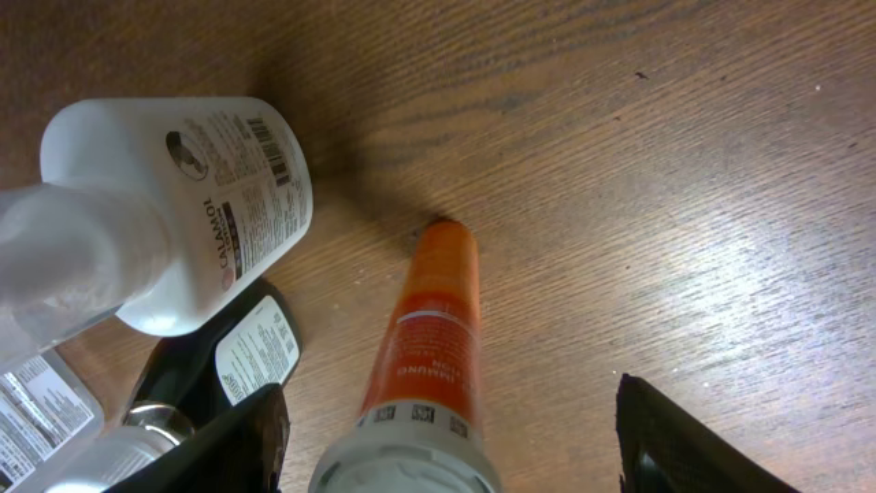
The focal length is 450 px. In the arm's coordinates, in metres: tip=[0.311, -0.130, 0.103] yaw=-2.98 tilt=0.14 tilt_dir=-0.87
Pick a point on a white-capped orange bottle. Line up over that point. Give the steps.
White-capped orange bottle: at (408, 451)
Spot straight below the gripper: (452, 247)
Offset right in the image ~ -0.002 m
Offset up in the image ~ 0.011 m (as if seen from straight overhead; perspective puts the point's pixel below the landing spot)
Image right, in the arm's axes = (cos(yaw), sin(yaw)) = (cos(-2.98), sin(-2.98)) = (-0.987, -0.161)
Image up, in the arm's axes = (-sin(yaw), cos(yaw)) = (0.161, -0.987)
Move = offset right * image right + offset up * image up = -0.002 * (-0.987, -0.161) + 0.011 * (0.161, -0.987) = (0.004, -0.011) m
Goal = tip + move = (0.311, -0.130) + (0.004, -0.011) = (0.315, -0.141) m
Distance to move = sqrt(0.004**2 + (-0.011)**2) = 0.012 m
Lined up before the move (within 0.02 m)? 0.012 < 0.02, so yes
